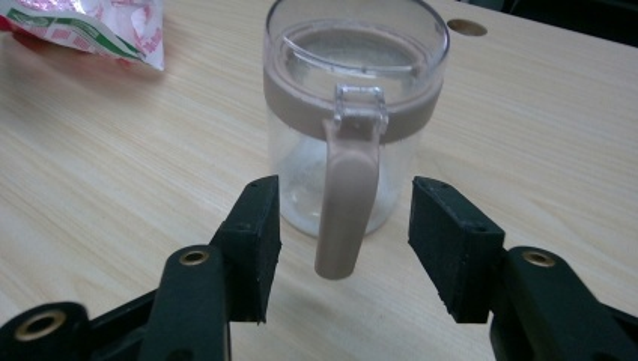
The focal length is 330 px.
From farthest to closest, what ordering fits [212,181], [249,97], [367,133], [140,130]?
[249,97] → [140,130] → [212,181] → [367,133]

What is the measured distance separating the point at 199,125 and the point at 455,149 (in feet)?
0.642

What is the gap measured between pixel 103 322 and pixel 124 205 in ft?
0.511

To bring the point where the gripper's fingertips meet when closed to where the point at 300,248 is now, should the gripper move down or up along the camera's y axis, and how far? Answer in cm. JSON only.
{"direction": "down", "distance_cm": 3.2}

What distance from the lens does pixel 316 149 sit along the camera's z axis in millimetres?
141

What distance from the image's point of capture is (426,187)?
9.3 cm

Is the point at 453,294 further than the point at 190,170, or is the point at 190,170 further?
the point at 190,170

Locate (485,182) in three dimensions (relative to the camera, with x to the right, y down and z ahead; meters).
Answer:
(0.117, 0.002, 0.229)

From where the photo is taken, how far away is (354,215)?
11.9 centimetres

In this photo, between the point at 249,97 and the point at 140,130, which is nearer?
the point at 140,130

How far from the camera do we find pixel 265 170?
8.74 inches

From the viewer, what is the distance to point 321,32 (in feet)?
0.480

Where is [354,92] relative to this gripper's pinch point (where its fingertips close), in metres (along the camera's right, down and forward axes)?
(0.004, -0.038, 0.005)

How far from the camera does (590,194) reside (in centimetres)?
23.0

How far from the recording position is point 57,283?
16.2cm

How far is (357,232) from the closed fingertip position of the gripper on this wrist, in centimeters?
1.9

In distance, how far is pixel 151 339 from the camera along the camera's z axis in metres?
0.048

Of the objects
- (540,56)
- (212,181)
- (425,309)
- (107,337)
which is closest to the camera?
(107,337)

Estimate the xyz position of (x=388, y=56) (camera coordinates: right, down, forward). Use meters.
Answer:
(0.031, -0.055, 0.146)

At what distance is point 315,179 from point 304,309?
0.065 m

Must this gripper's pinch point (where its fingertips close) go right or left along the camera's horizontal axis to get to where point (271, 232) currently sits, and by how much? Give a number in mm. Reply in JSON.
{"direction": "left", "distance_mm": 21}

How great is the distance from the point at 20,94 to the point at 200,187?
0.184 meters

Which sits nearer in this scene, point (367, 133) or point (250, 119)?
point (367, 133)

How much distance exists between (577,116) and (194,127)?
0.331m

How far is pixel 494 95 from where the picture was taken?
306 millimetres

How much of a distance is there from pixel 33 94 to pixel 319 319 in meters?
0.284

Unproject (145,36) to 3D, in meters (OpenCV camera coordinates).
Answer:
(-0.148, -0.122, 0.277)
